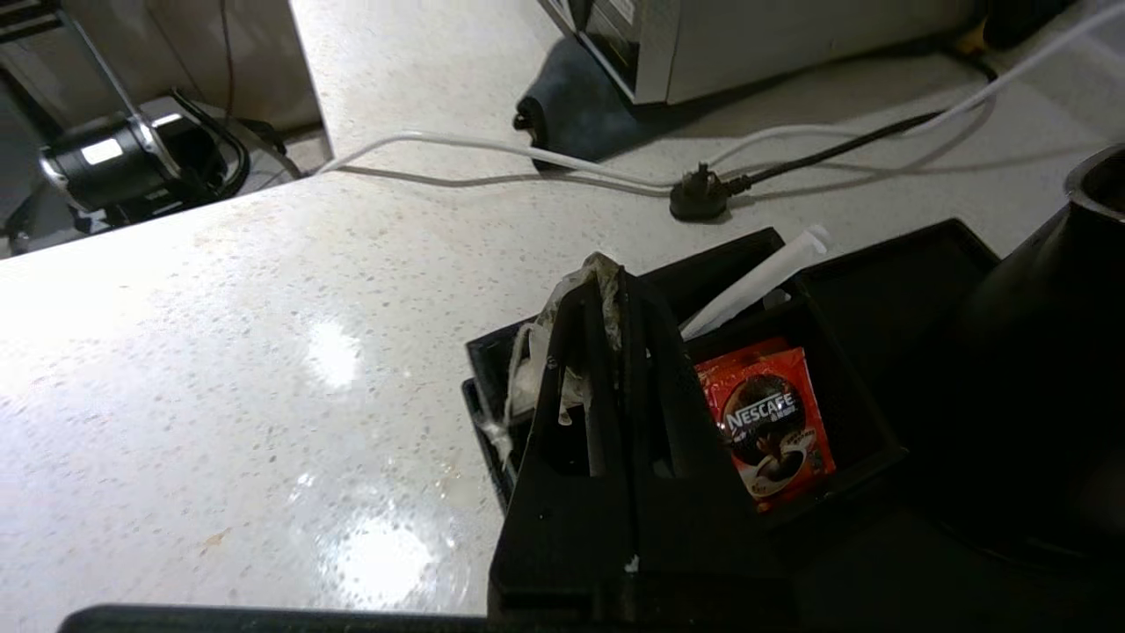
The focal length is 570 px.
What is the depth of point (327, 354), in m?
0.336
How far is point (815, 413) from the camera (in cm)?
27.6
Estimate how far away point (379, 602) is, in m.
0.262
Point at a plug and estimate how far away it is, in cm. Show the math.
Pixel: (700, 194)
Endpoints: (678, 219), (718, 178)
Apparent size = sqrt((718 - 678)^2 + (219 - 178)^2) = 57 px
Physical size ≈ 3.8 cm
Distance from the camera = focal length * physical size / apparent size = 570 * 3.8 / 57 = 38.0 cm
